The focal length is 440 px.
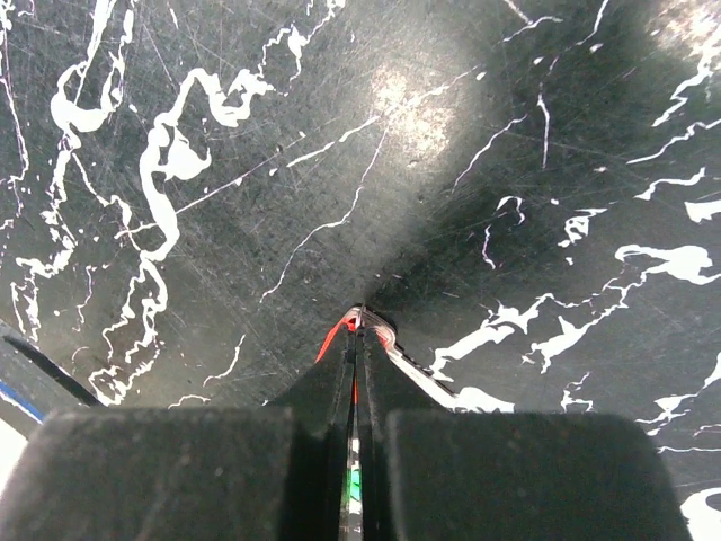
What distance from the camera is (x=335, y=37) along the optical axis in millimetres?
113

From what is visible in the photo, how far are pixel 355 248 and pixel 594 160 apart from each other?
0.07m

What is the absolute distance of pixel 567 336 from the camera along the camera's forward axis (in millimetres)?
132

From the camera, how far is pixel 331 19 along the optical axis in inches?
4.36

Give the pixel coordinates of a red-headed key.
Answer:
(335, 333)

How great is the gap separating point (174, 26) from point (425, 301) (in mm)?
112

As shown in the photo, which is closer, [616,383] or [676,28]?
[676,28]

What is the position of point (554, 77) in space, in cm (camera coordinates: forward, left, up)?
(10.0, -4.4, 4.5)

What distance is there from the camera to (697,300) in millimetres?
113

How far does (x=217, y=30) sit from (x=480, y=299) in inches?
4.30

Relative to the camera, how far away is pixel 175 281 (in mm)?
187

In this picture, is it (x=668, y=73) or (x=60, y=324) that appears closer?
(x=668, y=73)

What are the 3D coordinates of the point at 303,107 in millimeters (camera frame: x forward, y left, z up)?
(126, 16, 48)

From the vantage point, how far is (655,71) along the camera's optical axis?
0.09 meters

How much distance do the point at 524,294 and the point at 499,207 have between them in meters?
0.03

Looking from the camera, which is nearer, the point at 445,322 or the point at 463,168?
the point at 463,168

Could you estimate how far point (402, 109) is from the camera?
0.12 metres

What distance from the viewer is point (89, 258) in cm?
20.2
